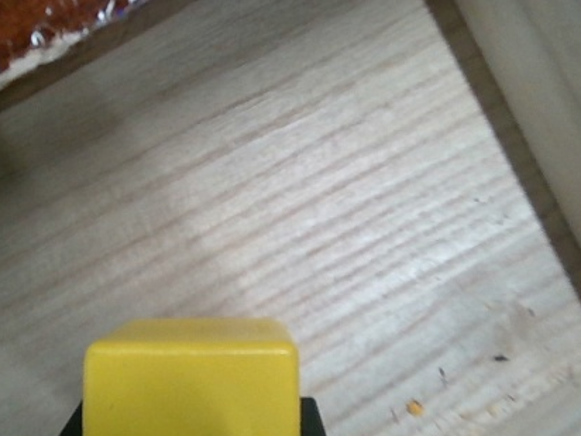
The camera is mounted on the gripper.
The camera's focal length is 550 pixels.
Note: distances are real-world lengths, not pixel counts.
[request] Report the point-to-point distance between the spot at [184, 340] and the spot at [411, 270]. A rough figure will do.
[reply] ~10 cm
[request] Tell me the distance between the camera and the spot at [184, 340]. A rough figure will do.
[reply] ~12 cm
[request] Relative to the camera, is the spot at [255, 350] nearer than the spot at [58, 357]?
[reply] yep
[request] Tell me how far into the scene the spot at [406, 48] sits, measured from the camera. A rough figure will do.
[reply] ~19 cm
[request] Determine the distance from the spot at [23, 292] to the spot at [406, 48]. A rough figure will do.
[reply] ~15 cm
[request] What distance separates the spot at [351, 319] from the camera? A rough figure will do.
[reply] ~19 cm
[request] How far is the spot at [23, 292] from me, looking through this camera? A rough figure will do.
[reply] ~17 cm
